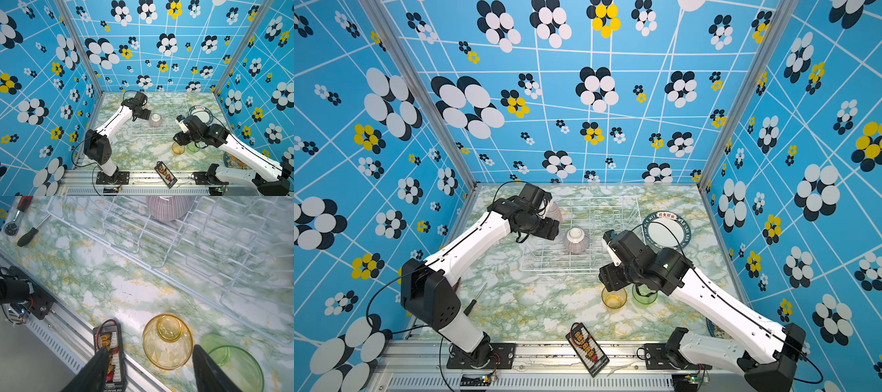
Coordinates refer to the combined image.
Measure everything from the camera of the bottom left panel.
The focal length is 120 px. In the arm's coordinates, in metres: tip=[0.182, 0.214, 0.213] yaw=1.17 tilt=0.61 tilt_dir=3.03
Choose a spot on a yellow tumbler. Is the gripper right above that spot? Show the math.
Yellow tumbler: at (168, 344)
Where the gripper would land: (165, 313)
Error right in the image ≈ 0.006 m
Error up in the image ≈ -0.067 m
Image right, in the arm's axes = (cos(yaw), sin(yaw)) = (cos(1.17), sin(1.17)) = (0.390, 0.921)
Image up, in the arm's axes = (-sin(yaw), cos(yaw)) = (-0.921, 0.390)
Move = error right · image right + error up · image up = 0.006 · (0.390, 0.921) + (-0.067) · (-0.921, 0.390) = (0.064, -0.021) m
Goal = tip + move = (0.182, 0.214) + (0.064, -0.021) = (0.246, 0.193) m
Distance to move = √(0.064² + (-0.021)²) = 0.067 m
Lined up (within 0.02 m)? 0.067 ≥ 0.02, so no
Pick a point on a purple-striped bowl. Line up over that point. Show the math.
Purple-striped bowl: at (170, 198)
Where the gripper would land: (165, 313)
Error right in the image ≈ 0.019 m
Error up in the image ≈ 0.218 m
Image right, in the arm's axes = (cos(yaw), sin(yaw)) = (cos(1.17), sin(1.17)) = (0.390, 0.921)
Image up, in the arm's axes = (-sin(yaw), cos(yaw)) = (-0.921, 0.390)
Move = error right · image right + error up · image up = 0.019 · (0.390, 0.921) + 0.218 · (-0.921, 0.390) = (-0.193, 0.103) m
Goal = tip + move = (0.182, 0.214) + (-0.193, 0.103) = (-0.011, 0.317) m
Distance to move = √((-0.193)² + 0.103²) = 0.219 m
Lined up before the move (within 0.02 m)? 0.219 ≥ 0.02, so no
